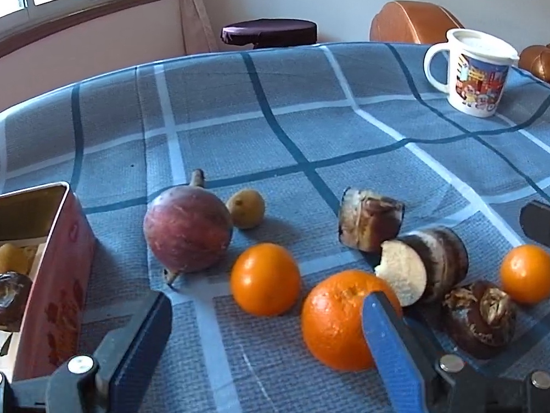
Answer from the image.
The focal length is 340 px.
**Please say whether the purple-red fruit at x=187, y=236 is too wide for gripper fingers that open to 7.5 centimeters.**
Nope.

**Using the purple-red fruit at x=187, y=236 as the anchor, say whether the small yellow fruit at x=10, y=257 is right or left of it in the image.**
Left.

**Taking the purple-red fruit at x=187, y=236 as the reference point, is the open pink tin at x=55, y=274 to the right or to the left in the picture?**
Left.

